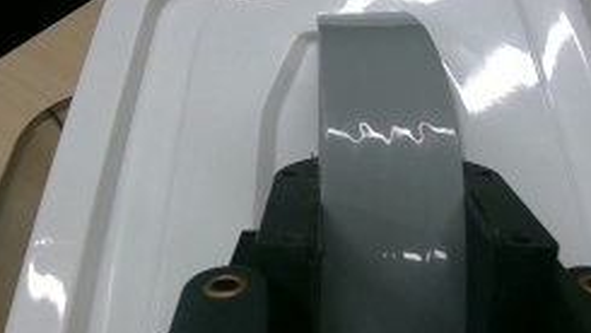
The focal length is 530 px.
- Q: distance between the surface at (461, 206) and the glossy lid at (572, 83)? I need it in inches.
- 3.1 inches.
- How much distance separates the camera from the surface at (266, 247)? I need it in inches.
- 2.9 inches.
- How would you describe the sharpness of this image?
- Somewhat soft and grainy.
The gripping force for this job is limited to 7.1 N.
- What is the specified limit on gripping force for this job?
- 7.1 N.
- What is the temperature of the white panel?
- It cannot be determined from the photo.
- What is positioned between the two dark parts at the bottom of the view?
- A smooth grey curved strip is between the two dark parts.
